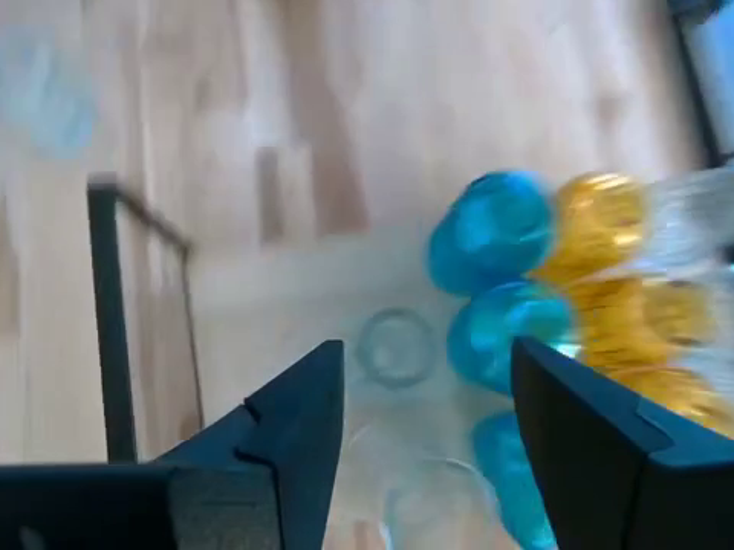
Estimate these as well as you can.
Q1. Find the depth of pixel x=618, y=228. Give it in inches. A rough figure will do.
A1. Approximately 11 in

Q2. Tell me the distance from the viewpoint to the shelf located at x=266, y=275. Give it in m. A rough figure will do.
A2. Approximately 0.35 m

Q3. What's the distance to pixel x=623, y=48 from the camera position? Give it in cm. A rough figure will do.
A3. Approximately 47 cm

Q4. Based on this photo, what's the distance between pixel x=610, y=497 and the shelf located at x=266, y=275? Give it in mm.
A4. Approximately 307 mm

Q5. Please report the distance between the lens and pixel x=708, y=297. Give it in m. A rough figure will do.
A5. Approximately 0.26 m

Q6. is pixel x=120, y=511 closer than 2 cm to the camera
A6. No

